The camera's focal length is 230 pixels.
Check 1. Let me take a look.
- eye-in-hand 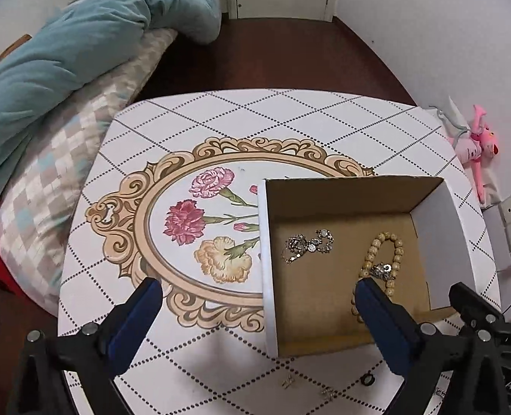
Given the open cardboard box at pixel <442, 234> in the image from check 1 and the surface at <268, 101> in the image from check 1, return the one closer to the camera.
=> open cardboard box at pixel <442, 234> in the image from check 1
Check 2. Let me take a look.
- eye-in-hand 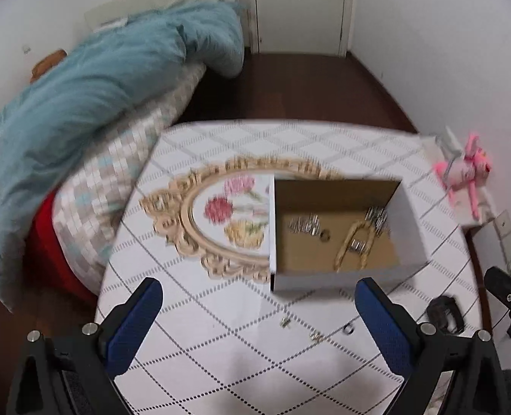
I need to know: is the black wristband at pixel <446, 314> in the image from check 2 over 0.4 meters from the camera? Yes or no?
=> no
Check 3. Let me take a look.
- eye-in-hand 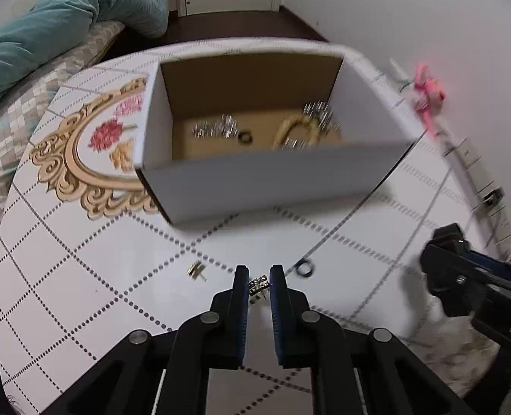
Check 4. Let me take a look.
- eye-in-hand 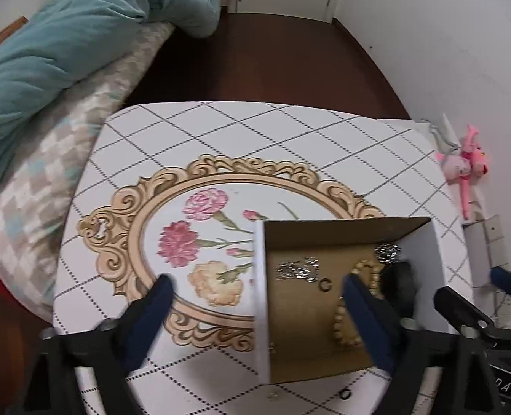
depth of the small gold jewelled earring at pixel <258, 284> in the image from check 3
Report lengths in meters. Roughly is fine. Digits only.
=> 0.15
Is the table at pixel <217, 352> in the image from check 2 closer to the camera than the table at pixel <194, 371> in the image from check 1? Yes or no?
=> no
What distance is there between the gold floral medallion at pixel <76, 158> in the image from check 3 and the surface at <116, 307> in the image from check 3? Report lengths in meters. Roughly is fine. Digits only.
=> 0.16
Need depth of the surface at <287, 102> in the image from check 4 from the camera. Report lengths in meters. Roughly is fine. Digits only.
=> 0.98
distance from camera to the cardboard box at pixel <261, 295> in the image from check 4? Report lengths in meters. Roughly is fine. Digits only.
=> 0.14
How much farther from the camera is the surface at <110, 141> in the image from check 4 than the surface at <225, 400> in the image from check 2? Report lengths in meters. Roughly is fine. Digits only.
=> 0.09
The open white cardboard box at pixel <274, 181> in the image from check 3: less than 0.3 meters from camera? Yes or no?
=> yes
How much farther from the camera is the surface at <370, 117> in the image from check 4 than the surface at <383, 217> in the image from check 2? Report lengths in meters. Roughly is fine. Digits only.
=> 0.69
